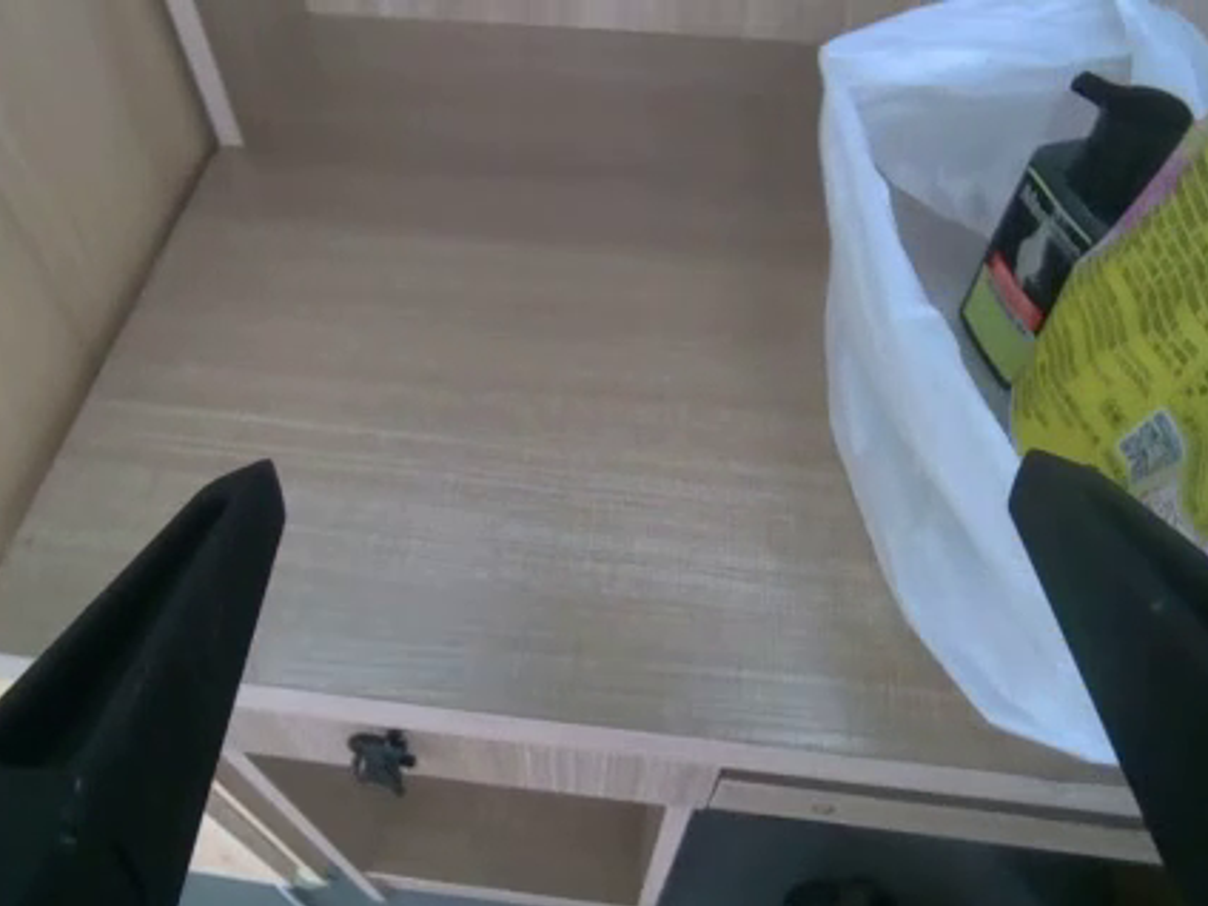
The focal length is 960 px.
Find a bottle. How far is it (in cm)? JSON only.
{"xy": [1089, 172], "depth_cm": 36.4}
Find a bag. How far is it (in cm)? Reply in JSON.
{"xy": [944, 81], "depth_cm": 40.4}
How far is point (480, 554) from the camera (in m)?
0.40
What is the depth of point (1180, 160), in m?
0.33
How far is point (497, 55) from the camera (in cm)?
59.4
